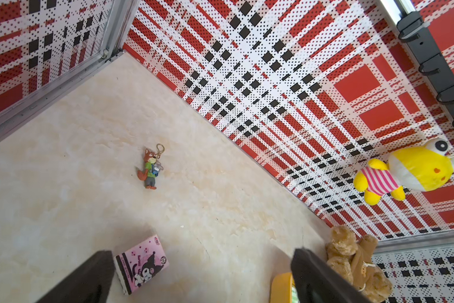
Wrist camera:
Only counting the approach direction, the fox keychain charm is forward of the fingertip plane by 26.5 centimeters.
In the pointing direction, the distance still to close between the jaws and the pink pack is 13.5 centimeters.
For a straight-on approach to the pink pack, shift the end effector 9.6 centimeters left and 19.8 centimeters down.
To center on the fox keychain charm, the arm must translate left.
